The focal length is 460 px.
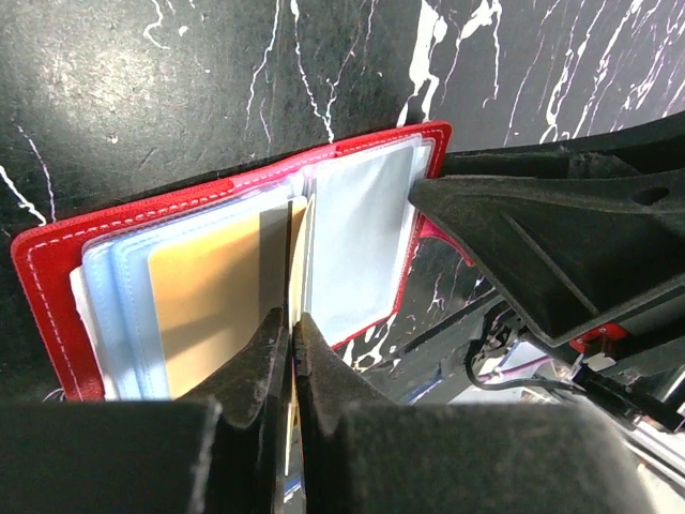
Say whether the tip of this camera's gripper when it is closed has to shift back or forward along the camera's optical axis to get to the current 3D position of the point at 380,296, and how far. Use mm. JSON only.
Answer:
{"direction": "forward", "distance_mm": 76}

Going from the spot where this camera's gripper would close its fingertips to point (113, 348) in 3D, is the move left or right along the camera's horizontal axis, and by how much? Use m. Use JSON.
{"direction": "left", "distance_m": 0.049}

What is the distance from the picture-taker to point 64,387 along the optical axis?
0.12m

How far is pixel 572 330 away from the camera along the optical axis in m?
0.17

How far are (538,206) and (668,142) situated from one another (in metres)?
0.04

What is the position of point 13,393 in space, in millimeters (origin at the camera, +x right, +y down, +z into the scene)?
(-89, 37, 116)

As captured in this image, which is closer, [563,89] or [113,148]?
[113,148]

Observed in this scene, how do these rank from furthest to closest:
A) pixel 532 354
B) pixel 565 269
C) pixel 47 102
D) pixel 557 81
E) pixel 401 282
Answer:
pixel 532 354 > pixel 557 81 > pixel 401 282 > pixel 565 269 > pixel 47 102

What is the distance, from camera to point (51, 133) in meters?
0.09

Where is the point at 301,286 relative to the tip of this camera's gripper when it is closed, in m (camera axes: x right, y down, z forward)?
(0.002, -0.008, 0.024)

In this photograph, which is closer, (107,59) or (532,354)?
(107,59)

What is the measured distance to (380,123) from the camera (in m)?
0.17

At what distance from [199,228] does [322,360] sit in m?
0.06

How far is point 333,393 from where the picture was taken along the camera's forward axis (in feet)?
0.27

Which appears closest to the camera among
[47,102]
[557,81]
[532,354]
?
[47,102]

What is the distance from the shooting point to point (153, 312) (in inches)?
5.13

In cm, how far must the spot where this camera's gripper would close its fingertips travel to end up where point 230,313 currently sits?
2.1

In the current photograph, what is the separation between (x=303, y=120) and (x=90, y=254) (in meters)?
0.07

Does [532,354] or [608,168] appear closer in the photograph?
[608,168]

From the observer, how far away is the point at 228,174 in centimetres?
13.3

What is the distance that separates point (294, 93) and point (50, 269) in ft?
0.27

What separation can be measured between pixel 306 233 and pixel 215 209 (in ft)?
0.13

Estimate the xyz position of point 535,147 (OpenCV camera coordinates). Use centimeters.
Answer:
(7.5, -4.3, 18.8)

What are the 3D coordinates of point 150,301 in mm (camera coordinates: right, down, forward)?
(-55, 13, 128)

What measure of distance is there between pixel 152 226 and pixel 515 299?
0.456 feet

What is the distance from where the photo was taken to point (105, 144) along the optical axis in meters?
0.10

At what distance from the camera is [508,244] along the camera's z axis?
0.18m
